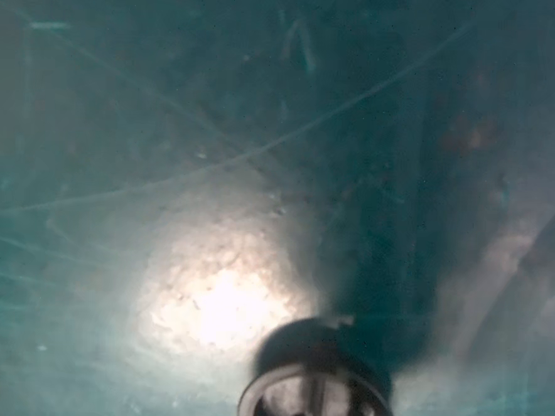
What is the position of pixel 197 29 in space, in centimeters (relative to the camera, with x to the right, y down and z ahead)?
(-1.3, -2.7, 7.0)

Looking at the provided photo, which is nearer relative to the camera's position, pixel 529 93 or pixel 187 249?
pixel 529 93

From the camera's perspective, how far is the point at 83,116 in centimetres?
8.1

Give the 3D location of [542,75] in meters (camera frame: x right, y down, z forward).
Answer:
(0.042, -0.019, 0.062)

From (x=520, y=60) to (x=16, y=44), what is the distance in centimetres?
8.4

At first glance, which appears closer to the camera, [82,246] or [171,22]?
[171,22]

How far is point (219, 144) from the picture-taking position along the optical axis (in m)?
0.078

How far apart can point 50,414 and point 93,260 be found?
0.052 m

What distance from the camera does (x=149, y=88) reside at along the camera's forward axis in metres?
0.076

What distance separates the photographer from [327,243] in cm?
8.2

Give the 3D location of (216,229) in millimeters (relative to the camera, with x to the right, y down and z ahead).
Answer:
(-12, 4, 86)

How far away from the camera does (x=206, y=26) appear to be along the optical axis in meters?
0.070

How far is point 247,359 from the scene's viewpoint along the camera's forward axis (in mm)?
99

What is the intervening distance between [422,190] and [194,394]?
0.073 meters

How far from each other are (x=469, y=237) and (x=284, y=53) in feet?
0.149

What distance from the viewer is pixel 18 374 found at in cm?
11.5

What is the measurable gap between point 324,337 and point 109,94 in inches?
2.43

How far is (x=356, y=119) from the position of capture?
7.1 cm

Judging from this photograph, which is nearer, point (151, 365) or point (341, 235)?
point (341, 235)

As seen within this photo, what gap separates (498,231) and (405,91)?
30 millimetres

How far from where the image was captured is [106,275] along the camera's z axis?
96 mm
